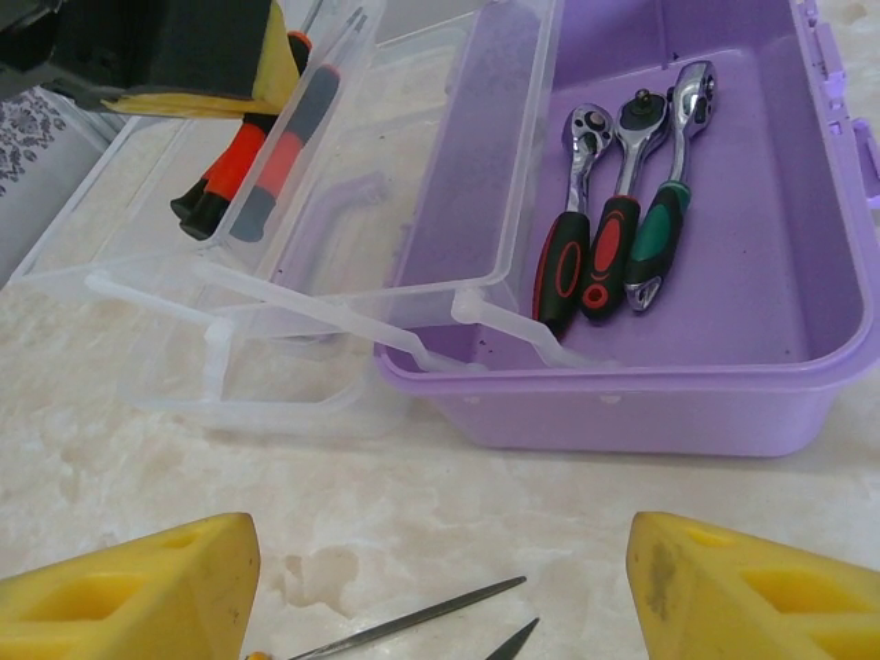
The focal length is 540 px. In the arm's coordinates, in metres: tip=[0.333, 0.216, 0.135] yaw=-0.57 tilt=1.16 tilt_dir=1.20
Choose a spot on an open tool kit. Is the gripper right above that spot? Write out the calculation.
Open tool kit: at (660, 404)
Going straight down, the gripper lands at: (589, 643)
Error right in the image ≈ 0.042 m
Error up in the image ≈ 0.052 m
Image right, in the arm's axes = (cos(yaw), sin(yaw)) = (cos(-0.57), sin(-0.57)) = (0.842, -0.540)
Image up, in the arm's axes = (-sin(yaw), cos(yaw)) = (0.540, 0.842)
Move = error right × image right + error up × image up = 0.042 × (0.842, -0.540) + 0.052 × (0.540, 0.842) = (0.063, 0.021) m
Goal = tip + move = (0.333, 0.216) + (0.063, 0.021) = (0.396, 0.237) m
Distance to move = √(0.063² + 0.021²) = 0.066 m
Lined up (within 0.02 m)? 0.066 ≥ 0.02, so no
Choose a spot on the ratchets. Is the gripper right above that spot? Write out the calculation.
Ratchets: at (611, 239)
Going straight down, the gripper lands at: (589, 643)
Error right in the image ≈ 0.043 m
Error up in the image ≈ 0.158 m
Image right, in the arm's axes = (cos(yaw), sin(yaw)) = (cos(-0.57), sin(-0.57)) = (0.842, -0.540)
Image up, in the arm's axes = (-sin(yaw), cos(yaw)) = (0.540, 0.842)
Move = error right × image right + error up × image up = 0.043 × (0.842, -0.540) + 0.158 × (0.540, 0.842) = (0.122, 0.110) m
Goal = tip + move = (0.333, 0.216) + (0.122, 0.110) = (0.455, 0.326) m
Distance to move = √(0.122² + 0.110²) = 0.164 m
Lined up (within 0.02 m)? 0.164 ≥ 0.02, so no
